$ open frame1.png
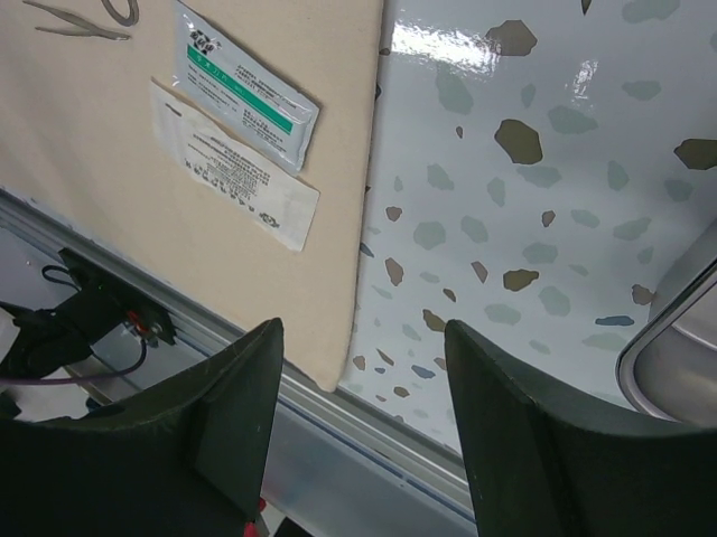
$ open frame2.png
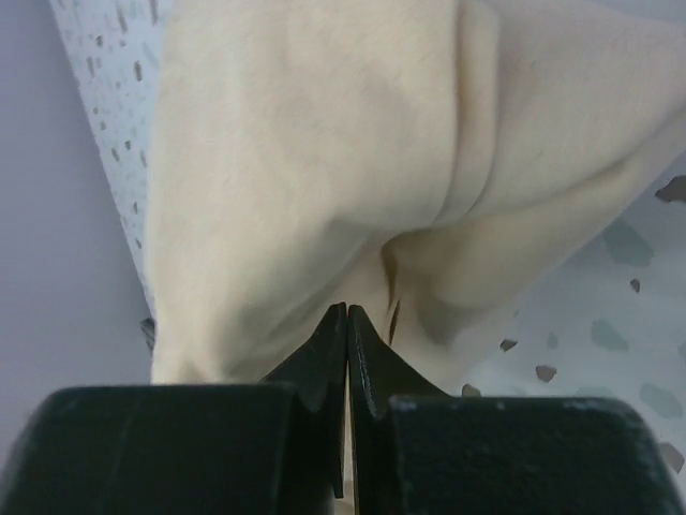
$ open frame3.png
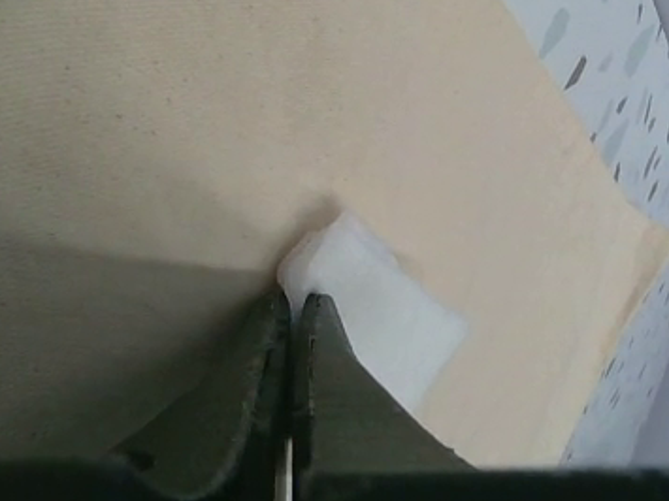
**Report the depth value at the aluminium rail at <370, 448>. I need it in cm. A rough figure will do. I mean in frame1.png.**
44 cm

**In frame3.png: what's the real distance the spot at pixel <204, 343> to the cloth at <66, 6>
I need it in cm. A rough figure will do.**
7 cm

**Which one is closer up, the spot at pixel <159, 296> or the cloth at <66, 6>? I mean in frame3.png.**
the cloth at <66, 6>

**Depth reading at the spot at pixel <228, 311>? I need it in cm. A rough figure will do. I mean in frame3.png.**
14 cm

